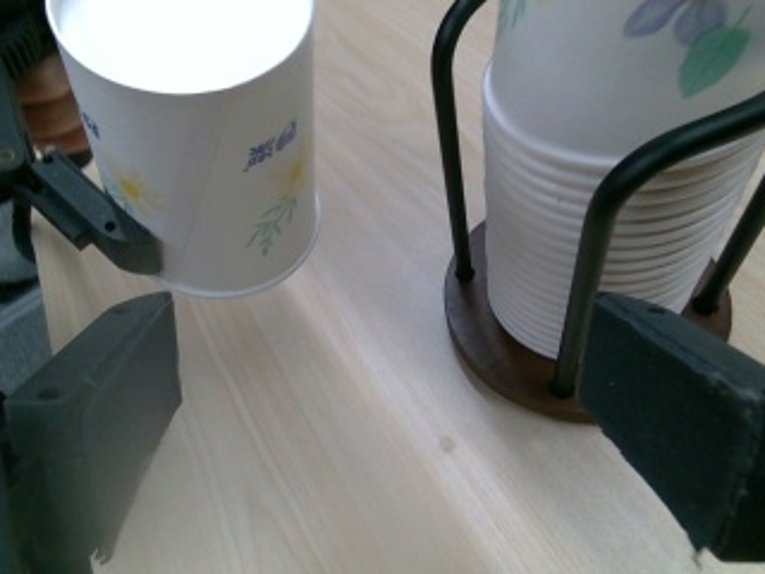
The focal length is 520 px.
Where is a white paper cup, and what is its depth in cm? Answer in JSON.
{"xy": [190, 70], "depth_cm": 10.4}
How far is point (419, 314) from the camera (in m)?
0.240
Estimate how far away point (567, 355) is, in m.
0.164
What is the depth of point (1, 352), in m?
1.199
